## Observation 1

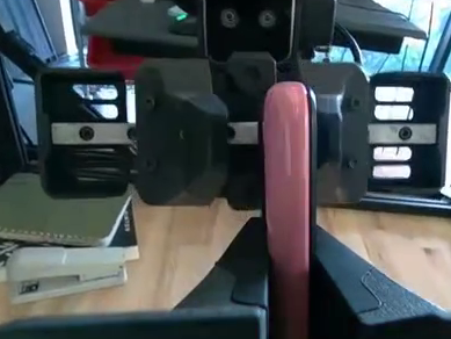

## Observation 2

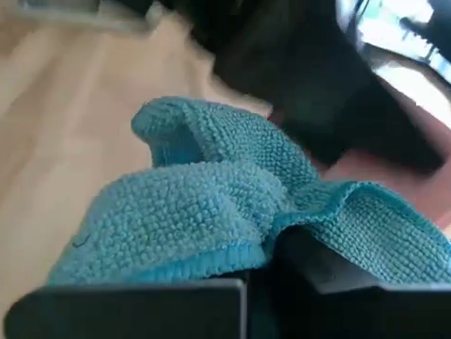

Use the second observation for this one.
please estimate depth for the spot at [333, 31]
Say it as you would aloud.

Four inches.

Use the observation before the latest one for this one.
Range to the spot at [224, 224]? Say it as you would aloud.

Twenty-two inches.

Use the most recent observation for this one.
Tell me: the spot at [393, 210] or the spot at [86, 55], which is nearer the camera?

The spot at [393, 210].

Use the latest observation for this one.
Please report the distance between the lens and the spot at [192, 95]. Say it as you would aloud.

Eleven inches.

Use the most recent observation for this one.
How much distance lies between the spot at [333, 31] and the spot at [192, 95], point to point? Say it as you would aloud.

Seven inches.

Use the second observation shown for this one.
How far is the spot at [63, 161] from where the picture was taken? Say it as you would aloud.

Seven inches.

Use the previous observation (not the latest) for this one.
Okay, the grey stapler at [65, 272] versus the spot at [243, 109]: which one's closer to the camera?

The spot at [243, 109].

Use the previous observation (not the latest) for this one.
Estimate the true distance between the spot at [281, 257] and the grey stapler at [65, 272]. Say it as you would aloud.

Sixteen inches.

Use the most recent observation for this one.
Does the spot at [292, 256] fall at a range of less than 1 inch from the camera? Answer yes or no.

No.

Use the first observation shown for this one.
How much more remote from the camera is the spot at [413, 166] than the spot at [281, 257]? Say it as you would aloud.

Four inches.

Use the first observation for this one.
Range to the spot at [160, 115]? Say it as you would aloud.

Six inches.

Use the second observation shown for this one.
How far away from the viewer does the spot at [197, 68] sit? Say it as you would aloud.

Twelve inches.

